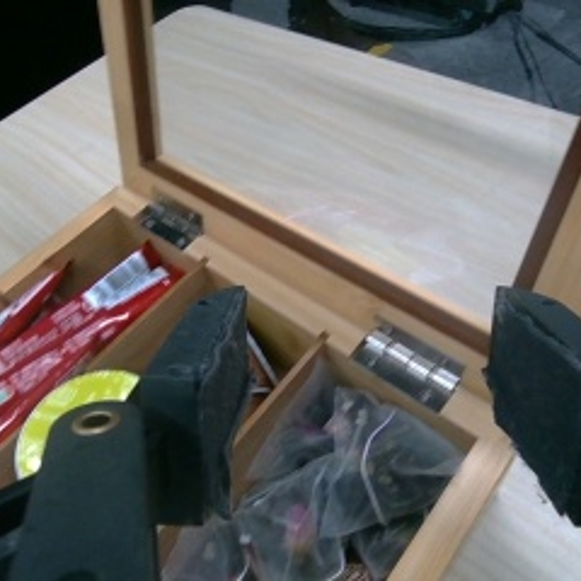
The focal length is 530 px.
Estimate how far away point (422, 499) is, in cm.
17.7
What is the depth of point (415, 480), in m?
0.18
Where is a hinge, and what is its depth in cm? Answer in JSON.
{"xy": [405, 357], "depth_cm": 19.6}
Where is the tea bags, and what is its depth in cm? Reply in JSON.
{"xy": [344, 473], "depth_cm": 18.1}
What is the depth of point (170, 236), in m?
0.25
